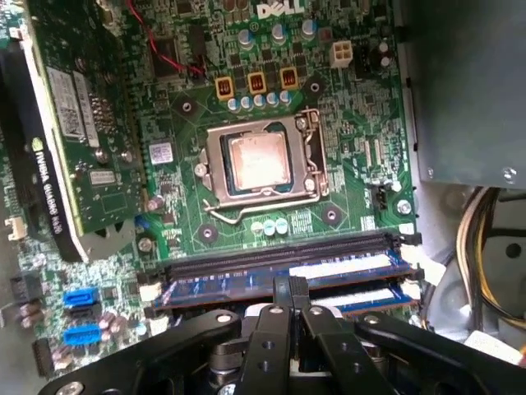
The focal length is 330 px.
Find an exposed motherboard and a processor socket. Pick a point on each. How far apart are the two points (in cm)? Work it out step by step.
Exposed motherboard: pixel (207, 148), depth ≈ 18.7 cm
Processor socket: pixel (256, 164), depth ≈ 18.7 cm
Gap across the image ≈ 3.0 cm
Depth gap = 18.7 - 18.7 = 0.0 cm
Total distance = √(gap across the image² + depth gap²) = √(3.0² + 0.0²) = 3.0 cm
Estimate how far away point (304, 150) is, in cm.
18.6
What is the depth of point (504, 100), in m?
0.122
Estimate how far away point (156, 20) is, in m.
0.184
